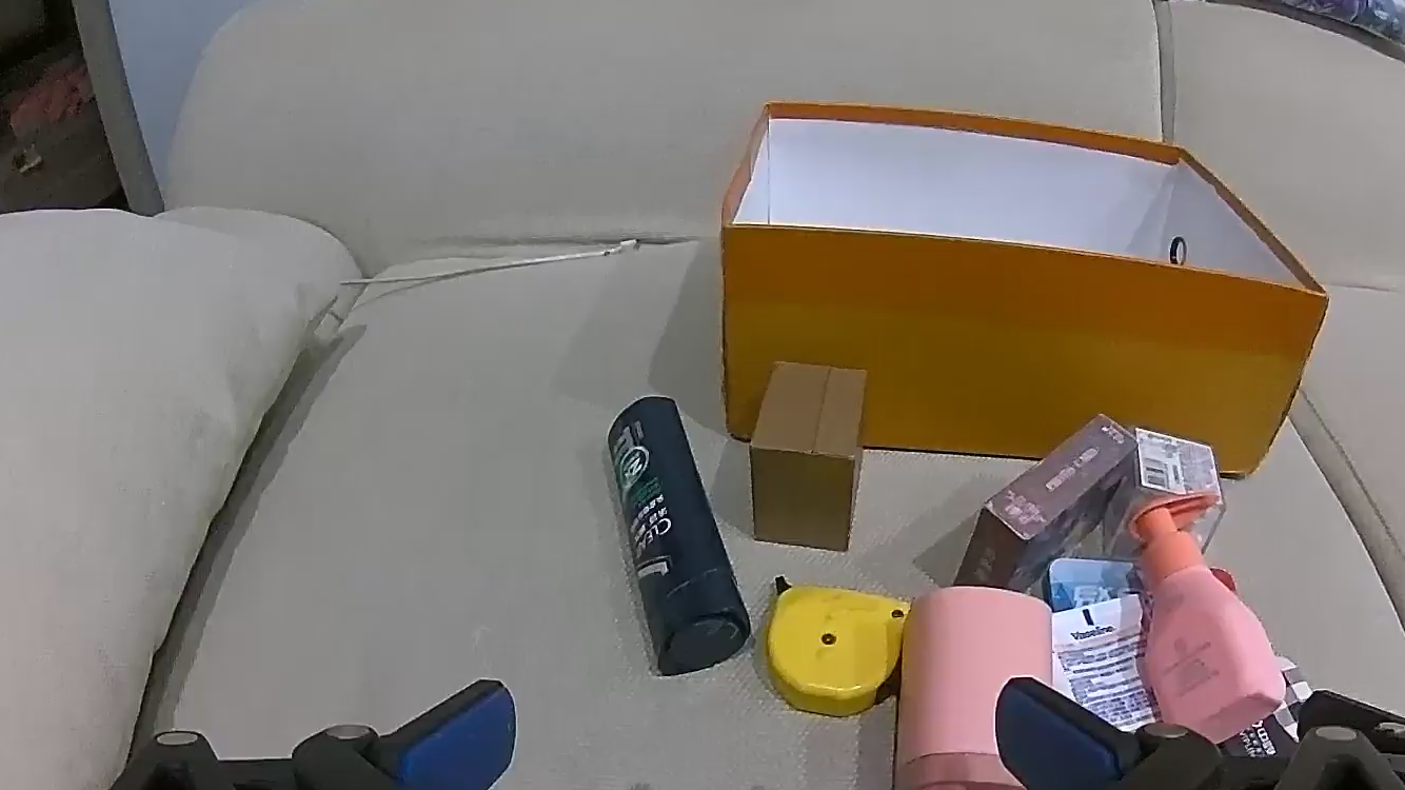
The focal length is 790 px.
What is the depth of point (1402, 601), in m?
0.34
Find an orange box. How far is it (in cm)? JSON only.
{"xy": [1016, 279], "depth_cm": 30.5}
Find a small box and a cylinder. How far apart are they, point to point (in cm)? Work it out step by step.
Small box: pixel (806, 446), depth ≈ 32.5 cm
Cylinder: pixel (684, 574), depth ≈ 31.6 cm
Difference in the image plane ≈ 7.2 cm
Depth difference = 32.5 − 31.6 = 0.9 cm
Straight-line distance = √(difference in the image plane² + depth difference²) = √(7.2² + 0.9²) = 7.3 cm
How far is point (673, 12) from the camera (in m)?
0.55
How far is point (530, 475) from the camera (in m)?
0.41
